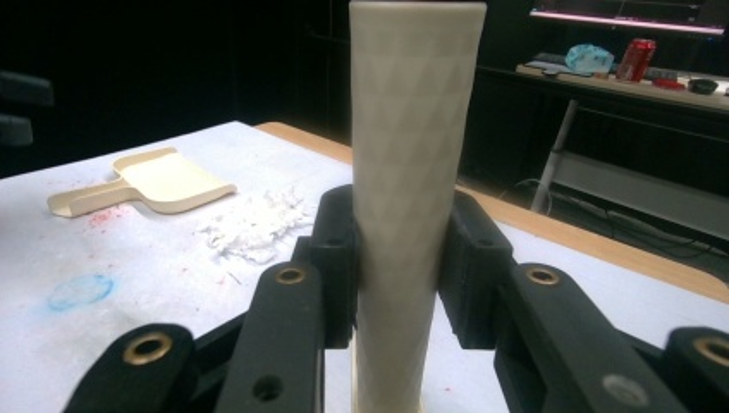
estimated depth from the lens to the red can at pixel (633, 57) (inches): 41.0
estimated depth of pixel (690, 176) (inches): 53.9
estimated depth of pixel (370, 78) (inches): 2.8
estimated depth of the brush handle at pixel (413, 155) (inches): 2.9
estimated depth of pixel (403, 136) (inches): 2.9
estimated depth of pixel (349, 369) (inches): 10.7
